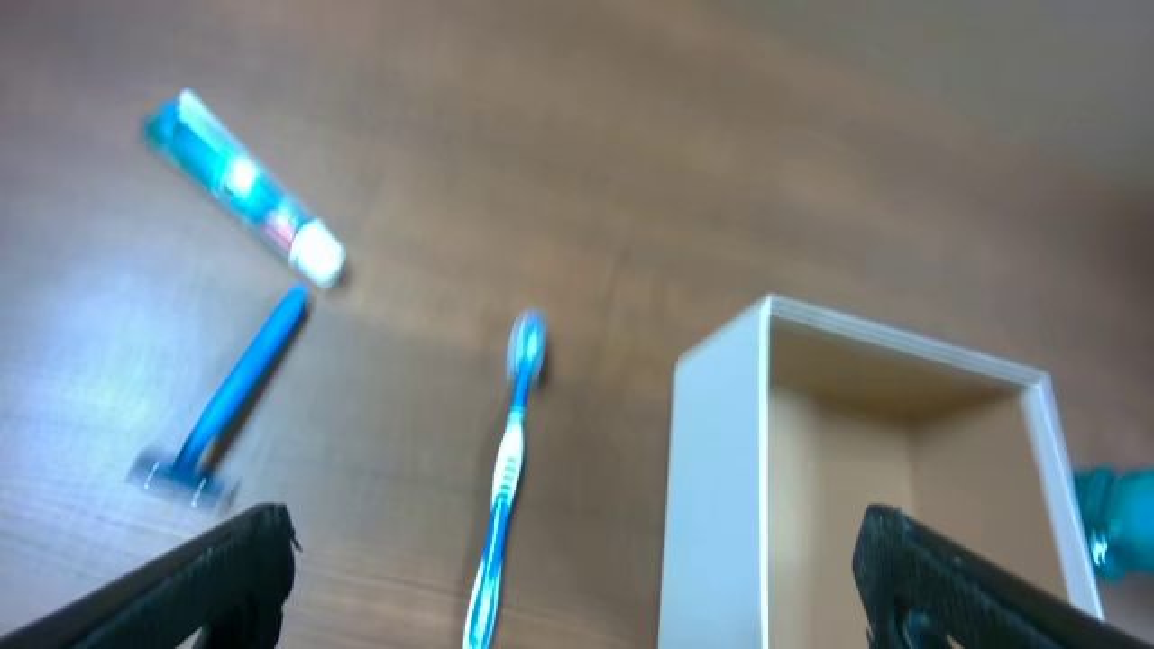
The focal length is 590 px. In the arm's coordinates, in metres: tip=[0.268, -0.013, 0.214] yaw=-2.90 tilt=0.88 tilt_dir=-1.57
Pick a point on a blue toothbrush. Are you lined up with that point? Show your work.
Blue toothbrush: at (531, 332)
Where the gripper would land if lowered vertically: (448, 553)
Offset right in the picture ≈ 0.035 m
Offset up in the picture ≈ 0.119 m
Picture right, in the arm's axes = (cos(yaw), sin(yaw)) = (cos(-2.90), sin(-2.90)) = (-0.971, -0.239)
Picture up, in the arm's axes = (-sin(yaw), cos(yaw)) = (0.239, -0.971)
Move = offset right × picture right + offset up × picture up = 0.035 × (-0.971, -0.239) + 0.119 × (0.239, -0.971) = (-0.006, -0.124) m
Goal = tip + move = (0.268, -0.013) + (-0.006, -0.124) = (0.262, -0.137) m
Distance to move = √((-0.006)² + (-0.124)²) = 0.124 m
Lined up (within 0.02 m)? 0.124 ≥ 0.02, so no
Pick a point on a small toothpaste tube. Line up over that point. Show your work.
Small toothpaste tube: at (190, 137)
Where the gripper would land if lowered vertically: (448, 553)
Offset right in the picture ≈ -0.166 m
Offset up in the picture ≈ 0.218 m
Picture right, in the arm's axes = (cos(yaw), sin(yaw)) = (cos(-2.90), sin(-2.90)) = (-0.971, -0.239)
Picture up, in the arm's axes = (-sin(yaw), cos(yaw)) = (0.239, -0.971)
Move = offset right × picture right + offset up × picture up = -0.166 × (-0.971, -0.239) + 0.218 × (0.239, -0.971) = (0.213, -0.172) m
Goal = tip + move = (0.268, -0.013) + (0.213, -0.172) = (0.481, -0.185) m
Distance to move = √(0.213² + (-0.172)²) = 0.274 m
Lined up before the move (within 0.02 m)? 0.274 ≥ 0.02, so no
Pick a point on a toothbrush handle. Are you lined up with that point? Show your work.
Toothbrush handle: at (487, 586)
Where the gripper would land if lowered vertically: (448, 553)
Offset right in the picture ≈ 0.021 m
Offset up in the picture ≈ -0.015 m
Picture right, in the arm's axes = (cos(yaw), sin(yaw)) = (cos(-2.90), sin(-2.90)) = (-0.971, -0.239)
Picture up, in the arm's axes = (-sin(yaw), cos(yaw)) = (0.239, -0.971)
Move = offset right × picture right + offset up × picture up = 0.021 × (-0.971, -0.239) + (-0.015) × (0.239, -0.971) = (-0.024, 0.010) m
Goal = tip + move = (0.268, -0.013) + (-0.024, 0.010) = (0.244, -0.003) m
Distance to move = √((-0.024)² + 0.010²) = 0.026 m
Lined up (within 0.02 m)? 0.026 ≥ 0.02, so no
